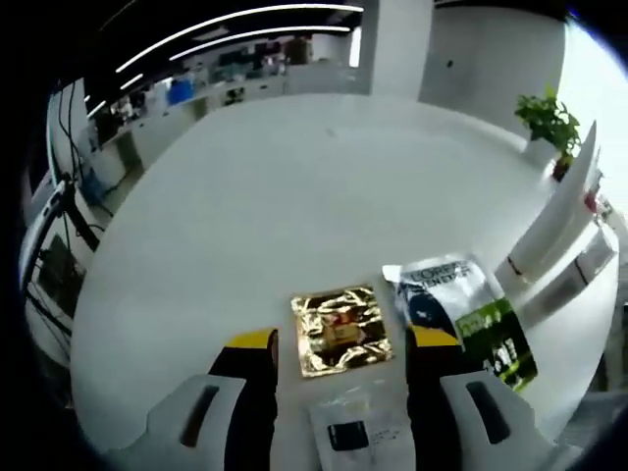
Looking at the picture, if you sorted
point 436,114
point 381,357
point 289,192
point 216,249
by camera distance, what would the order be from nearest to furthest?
point 381,357 < point 216,249 < point 289,192 < point 436,114

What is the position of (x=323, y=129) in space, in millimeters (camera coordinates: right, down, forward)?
(-24, -242, 400)

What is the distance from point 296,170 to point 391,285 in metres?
0.203

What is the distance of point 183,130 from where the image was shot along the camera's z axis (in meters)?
1.585

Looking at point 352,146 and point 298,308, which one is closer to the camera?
point 298,308

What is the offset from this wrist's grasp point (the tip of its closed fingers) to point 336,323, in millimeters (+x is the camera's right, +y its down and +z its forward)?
(4, 9, 19)

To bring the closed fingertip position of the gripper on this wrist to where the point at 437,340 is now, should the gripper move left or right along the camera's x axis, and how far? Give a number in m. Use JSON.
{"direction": "right", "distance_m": 0.050}

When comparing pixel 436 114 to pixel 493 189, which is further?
pixel 436 114

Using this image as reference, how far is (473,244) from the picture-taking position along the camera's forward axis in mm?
198

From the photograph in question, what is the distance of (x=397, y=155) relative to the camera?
1.077ft

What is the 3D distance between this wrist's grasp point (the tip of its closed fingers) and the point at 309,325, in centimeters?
2.5

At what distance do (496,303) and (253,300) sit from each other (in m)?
0.215

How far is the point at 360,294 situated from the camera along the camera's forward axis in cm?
15.9

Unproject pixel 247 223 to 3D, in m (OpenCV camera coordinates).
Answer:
(-0.092, -0.020, 0.207)

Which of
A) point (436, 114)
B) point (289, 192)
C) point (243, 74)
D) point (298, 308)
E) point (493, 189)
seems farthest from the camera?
point (243, 74)

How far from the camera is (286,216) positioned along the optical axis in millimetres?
215

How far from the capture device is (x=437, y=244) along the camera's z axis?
196 mm

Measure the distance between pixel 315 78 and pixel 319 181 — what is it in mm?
965

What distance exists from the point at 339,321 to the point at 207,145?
452 mm

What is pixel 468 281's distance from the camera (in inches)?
6.49

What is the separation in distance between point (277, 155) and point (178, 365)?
1.034ft

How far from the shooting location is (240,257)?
0.583 feet

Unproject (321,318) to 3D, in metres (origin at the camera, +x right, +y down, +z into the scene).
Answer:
(-0.009, 0.056, 0.145)

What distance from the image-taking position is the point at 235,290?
15.5 centimetres

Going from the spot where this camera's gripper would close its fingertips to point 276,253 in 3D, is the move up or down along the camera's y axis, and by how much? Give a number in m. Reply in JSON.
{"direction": "up", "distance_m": 0.040}

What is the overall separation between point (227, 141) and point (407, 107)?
0.682 metres
